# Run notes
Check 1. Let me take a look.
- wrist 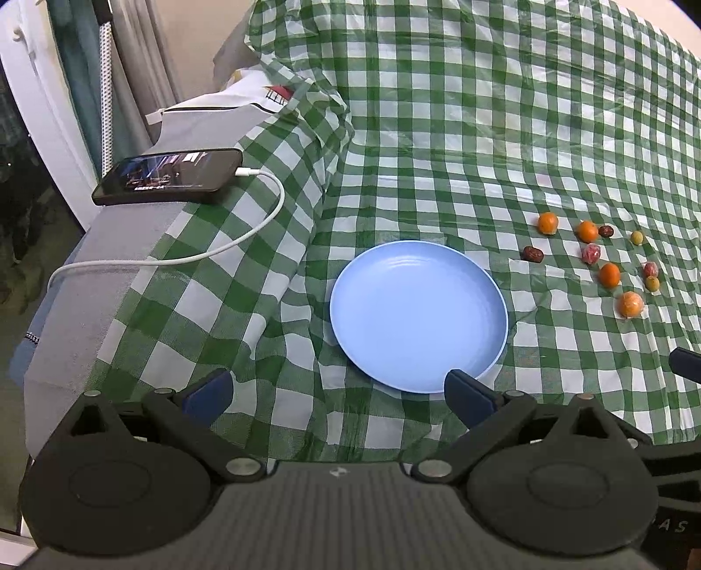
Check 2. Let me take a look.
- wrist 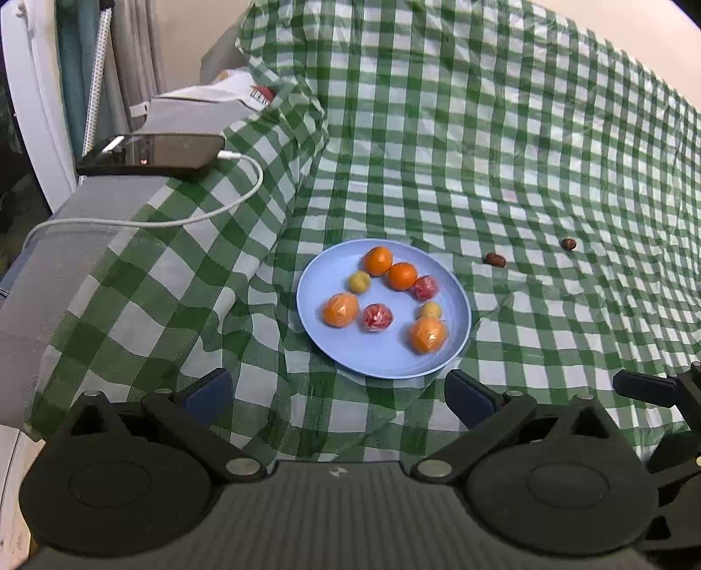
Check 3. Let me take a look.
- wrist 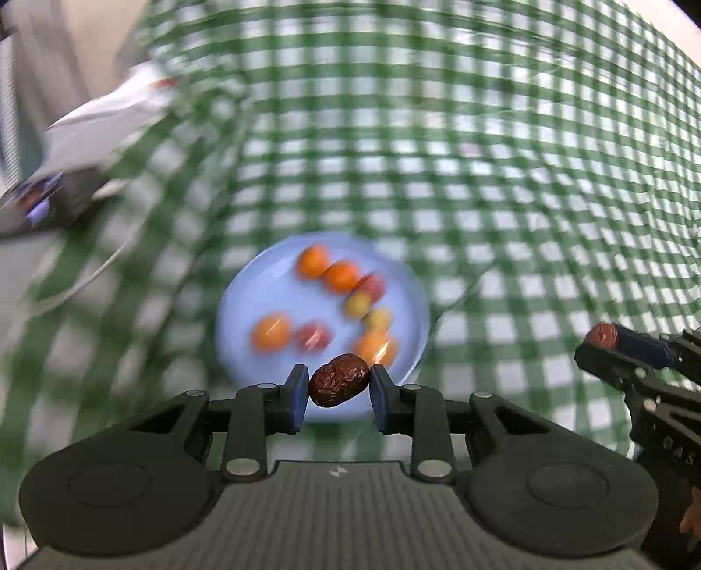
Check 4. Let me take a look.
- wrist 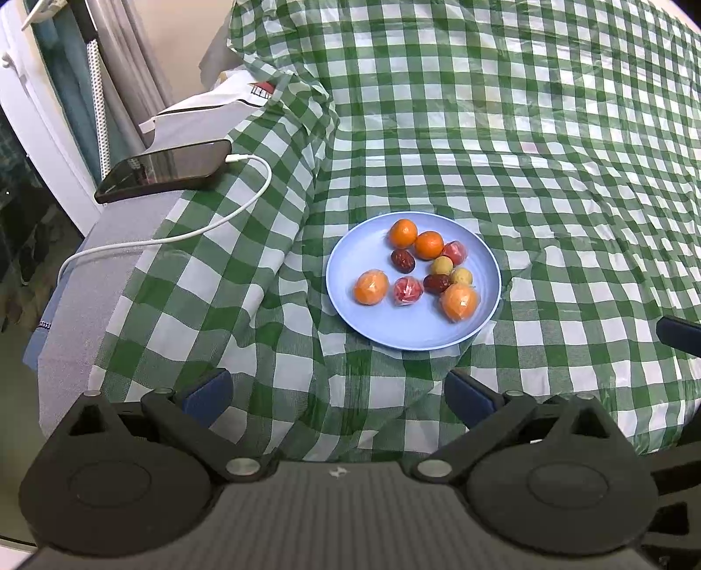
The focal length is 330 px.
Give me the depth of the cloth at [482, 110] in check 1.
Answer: Somewhere near 0.500 meters.
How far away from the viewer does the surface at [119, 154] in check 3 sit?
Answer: I'd say 0.255 meters.
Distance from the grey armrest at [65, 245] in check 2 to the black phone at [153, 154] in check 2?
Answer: About 0.133 meters apart.
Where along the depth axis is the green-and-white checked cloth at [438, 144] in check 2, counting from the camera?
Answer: The camera is 0.575 meters from the green-and-white checked cloth at [438, 144] in check 2.
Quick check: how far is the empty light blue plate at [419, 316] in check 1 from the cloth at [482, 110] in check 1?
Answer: Best guess: 0.433 meters.
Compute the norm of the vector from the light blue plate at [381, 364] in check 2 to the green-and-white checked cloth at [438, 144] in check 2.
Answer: Best guess: 0.465 meters.
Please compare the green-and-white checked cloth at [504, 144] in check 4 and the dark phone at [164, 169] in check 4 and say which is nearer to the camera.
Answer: The dark phone is the nearer one.
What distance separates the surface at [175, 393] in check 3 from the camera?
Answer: About 0.221 meters from the camera.
